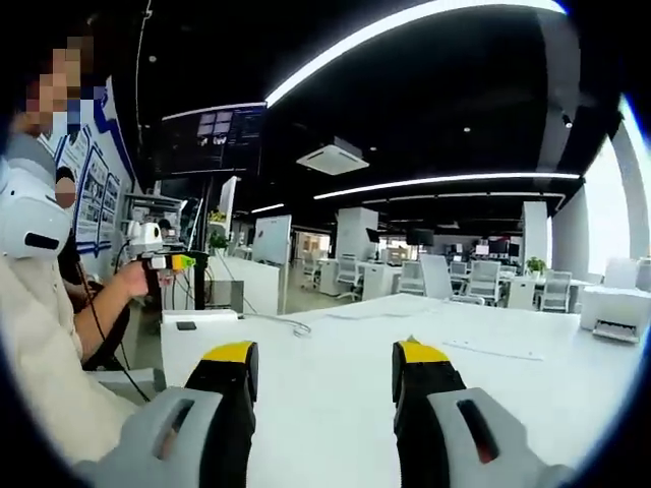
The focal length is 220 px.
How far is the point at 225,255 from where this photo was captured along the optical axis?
3103mm

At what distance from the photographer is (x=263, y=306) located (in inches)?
81.23

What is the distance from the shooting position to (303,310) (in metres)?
3.204

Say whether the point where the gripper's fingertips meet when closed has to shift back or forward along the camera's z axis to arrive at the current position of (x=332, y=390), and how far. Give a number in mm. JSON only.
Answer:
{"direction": "forward", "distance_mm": 150}

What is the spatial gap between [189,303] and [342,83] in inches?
105.85

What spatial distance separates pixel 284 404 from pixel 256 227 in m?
3.118

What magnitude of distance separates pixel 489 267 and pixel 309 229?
3993 millimetres

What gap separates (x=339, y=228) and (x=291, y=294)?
197.6 cm

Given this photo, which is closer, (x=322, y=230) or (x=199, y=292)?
(x=199, y=292)

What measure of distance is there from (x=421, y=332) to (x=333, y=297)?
3788 mm

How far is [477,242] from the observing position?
447.2 cm

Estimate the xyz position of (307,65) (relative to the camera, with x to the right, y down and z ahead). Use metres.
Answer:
(-0.152, -1.606, 1.382)

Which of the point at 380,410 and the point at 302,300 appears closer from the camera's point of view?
the point at 380,410

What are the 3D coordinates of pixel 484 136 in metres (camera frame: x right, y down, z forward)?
(2.344, -1.623, 2.173)

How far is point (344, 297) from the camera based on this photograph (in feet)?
13.956

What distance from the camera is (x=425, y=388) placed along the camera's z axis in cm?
6.1

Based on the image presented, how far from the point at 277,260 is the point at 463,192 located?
14.239ft

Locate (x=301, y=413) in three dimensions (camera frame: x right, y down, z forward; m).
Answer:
(-0.031, 0.218, 0.218)

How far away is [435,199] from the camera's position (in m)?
4.997

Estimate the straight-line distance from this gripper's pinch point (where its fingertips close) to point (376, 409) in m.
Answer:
0.209

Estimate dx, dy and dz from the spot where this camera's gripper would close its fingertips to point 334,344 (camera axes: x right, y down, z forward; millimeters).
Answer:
(10, 171, 337)

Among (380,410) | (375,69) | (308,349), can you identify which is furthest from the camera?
(375,69)

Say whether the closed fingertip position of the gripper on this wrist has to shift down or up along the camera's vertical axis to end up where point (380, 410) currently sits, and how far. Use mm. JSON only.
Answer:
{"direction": "down", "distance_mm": 172}

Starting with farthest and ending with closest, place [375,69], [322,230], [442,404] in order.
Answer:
[322,230]
[375,69]
[442,404]

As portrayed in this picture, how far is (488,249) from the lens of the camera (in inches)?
168.39

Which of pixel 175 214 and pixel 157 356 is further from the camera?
pixel 175 214

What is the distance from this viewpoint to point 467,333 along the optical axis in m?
0.498
